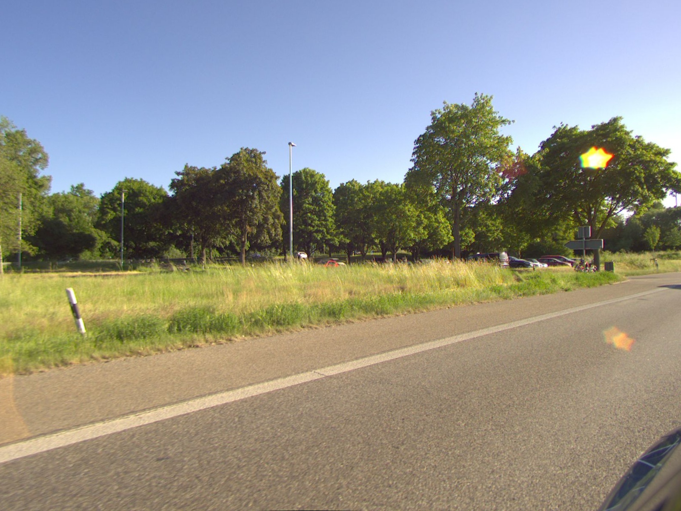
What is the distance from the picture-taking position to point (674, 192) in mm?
34851

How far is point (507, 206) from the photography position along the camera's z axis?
37.2 meters

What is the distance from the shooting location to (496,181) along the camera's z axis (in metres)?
34.3

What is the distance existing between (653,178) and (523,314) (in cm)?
3021

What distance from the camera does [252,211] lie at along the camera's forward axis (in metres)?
42.8

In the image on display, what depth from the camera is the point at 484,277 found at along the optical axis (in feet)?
64.5

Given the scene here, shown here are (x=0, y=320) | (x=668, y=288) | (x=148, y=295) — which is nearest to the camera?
(x=0, y=320)

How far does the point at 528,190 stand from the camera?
3588 centimetres

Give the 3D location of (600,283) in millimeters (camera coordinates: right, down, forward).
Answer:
(12875, 1321, 21963)

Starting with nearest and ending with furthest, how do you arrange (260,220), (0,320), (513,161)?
1. (0,320)
2. (513,161)
3. (260,220)

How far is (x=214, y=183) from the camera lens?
123 ft

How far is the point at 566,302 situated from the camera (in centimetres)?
1348

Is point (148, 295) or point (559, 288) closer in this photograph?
point (148, 295)

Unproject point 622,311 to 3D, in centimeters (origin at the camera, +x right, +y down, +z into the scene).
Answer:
(715, 138, 1133)

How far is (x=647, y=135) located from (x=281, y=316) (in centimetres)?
3916

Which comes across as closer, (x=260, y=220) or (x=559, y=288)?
(x=559, y=288)

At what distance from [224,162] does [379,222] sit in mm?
20845

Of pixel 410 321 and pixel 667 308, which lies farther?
pixel 667 308

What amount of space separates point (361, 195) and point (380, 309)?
48382 mm

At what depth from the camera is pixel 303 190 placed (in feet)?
229

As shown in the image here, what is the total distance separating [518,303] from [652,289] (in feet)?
31.9

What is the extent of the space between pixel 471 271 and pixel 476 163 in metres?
16.6

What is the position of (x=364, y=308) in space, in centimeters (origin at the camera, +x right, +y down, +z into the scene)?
(56, 123, 1023)
